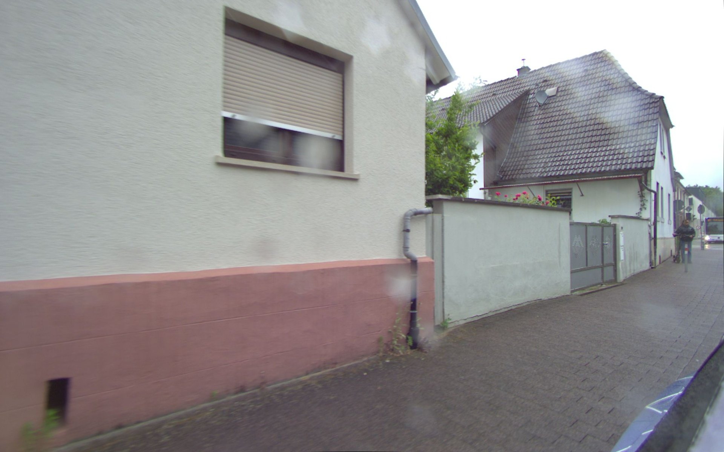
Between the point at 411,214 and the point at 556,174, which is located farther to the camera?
the point at 556,174

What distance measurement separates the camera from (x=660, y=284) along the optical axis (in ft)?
31.7

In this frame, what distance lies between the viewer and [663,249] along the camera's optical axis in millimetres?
14024

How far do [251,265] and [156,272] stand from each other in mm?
768

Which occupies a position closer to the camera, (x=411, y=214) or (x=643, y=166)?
(x=411, y=214)

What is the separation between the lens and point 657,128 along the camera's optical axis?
13537 mm

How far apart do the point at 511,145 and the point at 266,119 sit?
16077 mm

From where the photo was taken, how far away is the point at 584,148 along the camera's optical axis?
48.8ft

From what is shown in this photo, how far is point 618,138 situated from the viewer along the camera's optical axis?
1426 cm

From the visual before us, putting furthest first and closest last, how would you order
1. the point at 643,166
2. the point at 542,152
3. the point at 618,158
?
the point at 542,152, the point at 618,158, the point at 643,166

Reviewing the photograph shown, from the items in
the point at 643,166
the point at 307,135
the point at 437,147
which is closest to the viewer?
the point at 307,135

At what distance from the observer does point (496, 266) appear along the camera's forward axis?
19.9 ft

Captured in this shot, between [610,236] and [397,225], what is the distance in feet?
28.0

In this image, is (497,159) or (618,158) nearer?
(618,158)

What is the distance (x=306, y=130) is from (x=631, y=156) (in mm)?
13899

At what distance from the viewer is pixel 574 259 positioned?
8444mm

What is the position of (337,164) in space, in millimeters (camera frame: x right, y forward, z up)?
(-226, 4284, 637)

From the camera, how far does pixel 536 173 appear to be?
49.7 ft

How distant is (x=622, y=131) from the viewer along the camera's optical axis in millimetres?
14387

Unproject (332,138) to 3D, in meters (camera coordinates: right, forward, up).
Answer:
(-0.29, 4.35, 0.93)

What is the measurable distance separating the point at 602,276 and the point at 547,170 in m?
6.56

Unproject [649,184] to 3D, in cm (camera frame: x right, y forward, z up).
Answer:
(1001, 1279, 124)

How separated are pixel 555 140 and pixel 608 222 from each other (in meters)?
5.80
